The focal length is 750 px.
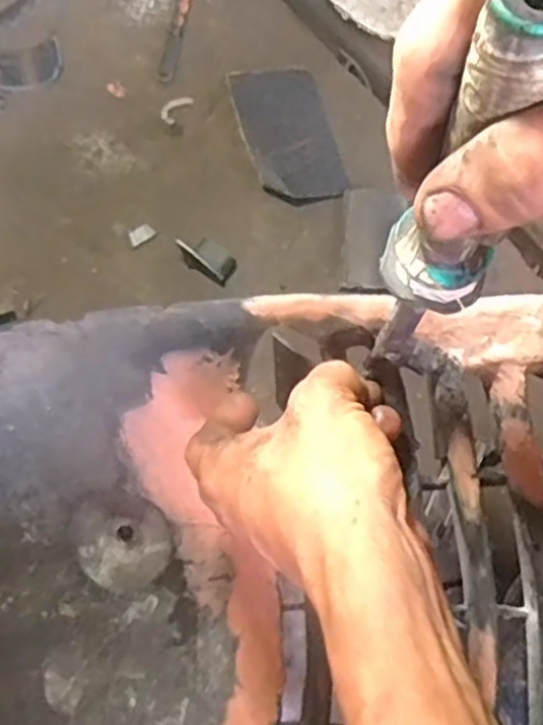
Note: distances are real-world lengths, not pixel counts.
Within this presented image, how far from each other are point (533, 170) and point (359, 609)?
0.14 m

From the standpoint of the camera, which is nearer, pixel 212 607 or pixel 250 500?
pixel 250 500

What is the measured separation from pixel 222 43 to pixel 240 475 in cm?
43.6

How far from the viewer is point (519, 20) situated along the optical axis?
149 millimetres

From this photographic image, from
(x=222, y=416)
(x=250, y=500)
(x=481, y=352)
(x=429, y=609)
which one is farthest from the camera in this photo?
(x=222, y=416)

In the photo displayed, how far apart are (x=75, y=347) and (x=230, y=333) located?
83mm

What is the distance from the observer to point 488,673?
306mm

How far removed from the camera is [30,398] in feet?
1.32

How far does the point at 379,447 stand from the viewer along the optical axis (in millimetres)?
269

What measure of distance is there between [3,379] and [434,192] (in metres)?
0.28

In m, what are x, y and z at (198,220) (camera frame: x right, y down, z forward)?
(-0.054, -0.105, 0.558)

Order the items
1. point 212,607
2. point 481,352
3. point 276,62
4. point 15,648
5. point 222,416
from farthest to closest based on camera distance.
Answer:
point 276,62
point 15,648
point 212,607
point 222,416
point 481,352

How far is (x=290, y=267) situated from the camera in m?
0.54

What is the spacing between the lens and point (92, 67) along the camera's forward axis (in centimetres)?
59.7

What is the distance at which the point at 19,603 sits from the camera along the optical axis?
44.8 centimetres

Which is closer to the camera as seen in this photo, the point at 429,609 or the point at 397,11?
the point at 429,609

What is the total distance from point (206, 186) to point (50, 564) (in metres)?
0.29

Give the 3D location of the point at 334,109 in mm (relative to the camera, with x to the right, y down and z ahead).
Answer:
(49, -195, 578)

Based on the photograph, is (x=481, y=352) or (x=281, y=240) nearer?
(x=481, y=352)

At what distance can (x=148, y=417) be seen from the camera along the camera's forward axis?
1.308 ft

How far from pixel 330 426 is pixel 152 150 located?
369 mm

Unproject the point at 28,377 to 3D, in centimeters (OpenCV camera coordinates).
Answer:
(-12.7, 0.8, 39.4)

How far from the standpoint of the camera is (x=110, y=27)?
0.61 meters
